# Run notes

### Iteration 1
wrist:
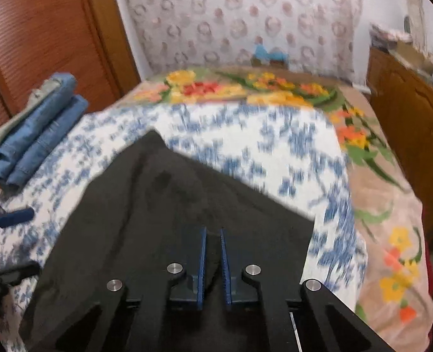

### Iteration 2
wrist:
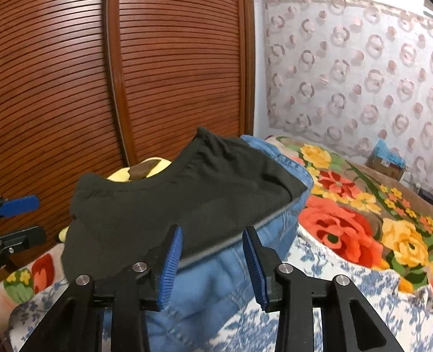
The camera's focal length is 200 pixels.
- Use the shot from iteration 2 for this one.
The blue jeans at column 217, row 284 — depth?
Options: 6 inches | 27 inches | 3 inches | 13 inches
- 6 inches
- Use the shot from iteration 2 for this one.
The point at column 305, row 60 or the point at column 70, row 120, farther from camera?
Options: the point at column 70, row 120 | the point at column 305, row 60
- the point at column 305, row 60
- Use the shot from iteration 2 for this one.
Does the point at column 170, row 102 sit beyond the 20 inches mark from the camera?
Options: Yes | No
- Yes
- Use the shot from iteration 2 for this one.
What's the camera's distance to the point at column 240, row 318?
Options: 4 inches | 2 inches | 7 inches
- 7 inches
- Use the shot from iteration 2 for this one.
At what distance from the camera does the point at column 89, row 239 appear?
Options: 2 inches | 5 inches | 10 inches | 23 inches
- 5 inches
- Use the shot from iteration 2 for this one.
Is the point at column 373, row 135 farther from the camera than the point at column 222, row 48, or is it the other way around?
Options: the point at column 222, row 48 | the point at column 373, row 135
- the point at column 373, row 135
